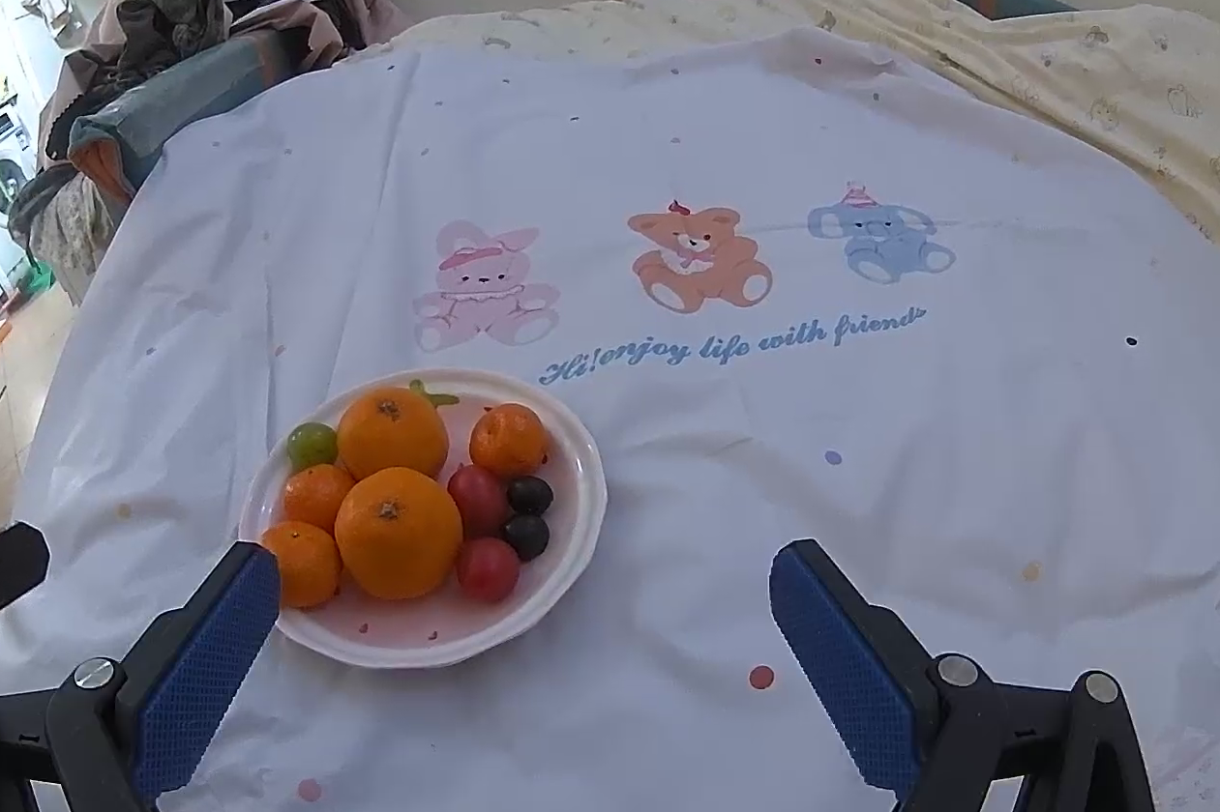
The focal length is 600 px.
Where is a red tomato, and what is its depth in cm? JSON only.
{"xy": [487, 565], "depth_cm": 27.2}
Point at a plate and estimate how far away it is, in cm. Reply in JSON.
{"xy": [438, 630], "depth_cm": 26.3}
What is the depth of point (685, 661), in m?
0.231
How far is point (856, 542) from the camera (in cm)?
25.6
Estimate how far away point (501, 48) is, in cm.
86.4
